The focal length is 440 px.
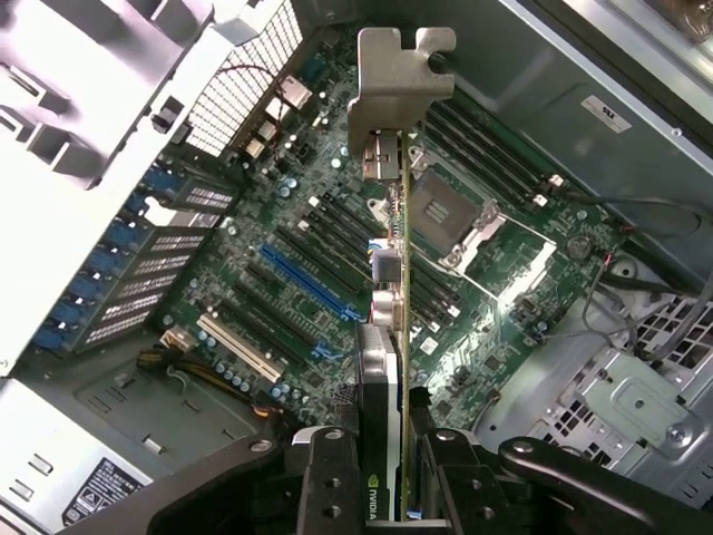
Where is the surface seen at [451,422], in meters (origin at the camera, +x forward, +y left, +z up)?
(0.389, -0.086, -0.133)

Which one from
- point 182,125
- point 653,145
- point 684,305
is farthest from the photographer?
point 684,305

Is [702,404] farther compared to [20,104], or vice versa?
[20,104]

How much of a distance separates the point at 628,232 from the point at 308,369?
11.89 inches

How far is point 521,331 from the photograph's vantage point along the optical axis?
382mm

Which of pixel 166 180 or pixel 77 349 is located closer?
pixel 166 180

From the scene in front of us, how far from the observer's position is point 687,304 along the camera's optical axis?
14.14 inches

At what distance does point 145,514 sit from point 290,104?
12.57 inches

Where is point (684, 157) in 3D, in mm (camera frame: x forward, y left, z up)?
(237, -180, 63)

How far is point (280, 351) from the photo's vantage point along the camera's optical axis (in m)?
0.39

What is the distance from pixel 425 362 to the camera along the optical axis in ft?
1.27

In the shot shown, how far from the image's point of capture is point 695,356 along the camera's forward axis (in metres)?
0.32

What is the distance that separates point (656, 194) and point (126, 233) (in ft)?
1.14

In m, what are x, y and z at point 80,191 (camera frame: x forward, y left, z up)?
(0.401, 0.254, 0.076)

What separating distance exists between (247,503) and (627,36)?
0.47 m

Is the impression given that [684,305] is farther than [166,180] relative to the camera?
Yes

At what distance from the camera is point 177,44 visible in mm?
384

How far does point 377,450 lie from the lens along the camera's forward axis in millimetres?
131

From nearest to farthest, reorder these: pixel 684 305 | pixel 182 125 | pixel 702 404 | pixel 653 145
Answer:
pixel 182 125, pixel 653 145, pixel 702 404, pixel 684 305

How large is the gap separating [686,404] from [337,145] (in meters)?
0.33

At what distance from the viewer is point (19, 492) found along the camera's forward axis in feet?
0.84

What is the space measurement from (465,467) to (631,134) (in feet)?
0.83

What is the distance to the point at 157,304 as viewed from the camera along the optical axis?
38.5 centimetres
